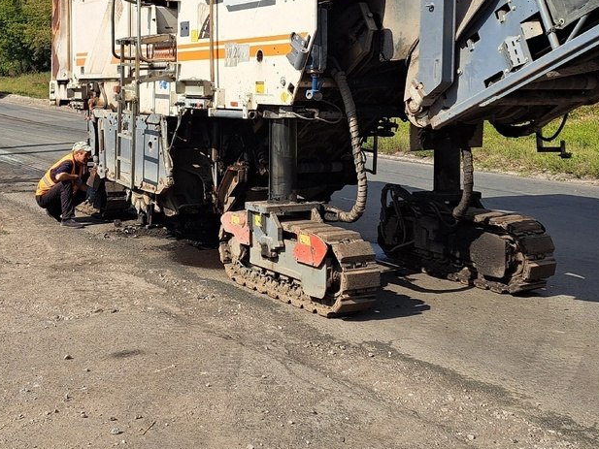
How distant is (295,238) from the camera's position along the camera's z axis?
621 cm

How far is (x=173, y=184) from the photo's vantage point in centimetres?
774

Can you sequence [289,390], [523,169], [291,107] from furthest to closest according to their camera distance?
[523,169] > [291,107] > [289,390]

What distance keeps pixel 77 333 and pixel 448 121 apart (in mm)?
2729

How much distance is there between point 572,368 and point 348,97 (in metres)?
2.14

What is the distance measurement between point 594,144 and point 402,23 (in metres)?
11.1

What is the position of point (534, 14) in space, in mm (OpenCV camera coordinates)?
(1326, -1199, 4935)

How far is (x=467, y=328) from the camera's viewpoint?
598 cm

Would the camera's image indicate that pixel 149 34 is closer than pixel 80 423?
No

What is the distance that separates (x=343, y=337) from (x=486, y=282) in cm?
179

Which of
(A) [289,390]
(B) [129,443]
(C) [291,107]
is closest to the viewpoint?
(B) [129,443]

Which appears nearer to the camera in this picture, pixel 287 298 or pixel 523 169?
pixel 287 298

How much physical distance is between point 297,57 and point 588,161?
980cm

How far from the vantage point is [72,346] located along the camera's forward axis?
17.3 ft

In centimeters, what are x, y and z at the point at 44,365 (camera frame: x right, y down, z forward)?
(-147, 81, 494)

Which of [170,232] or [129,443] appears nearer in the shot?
[129,443]

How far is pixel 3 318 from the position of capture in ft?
19.1

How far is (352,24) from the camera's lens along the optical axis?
5.88 metres

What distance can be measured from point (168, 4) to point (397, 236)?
9.66ft

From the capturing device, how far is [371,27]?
574 cm

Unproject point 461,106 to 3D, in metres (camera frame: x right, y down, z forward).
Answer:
(0.99, -0.73, 5.37)

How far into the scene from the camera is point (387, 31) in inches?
226

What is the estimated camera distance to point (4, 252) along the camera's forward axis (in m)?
7.87
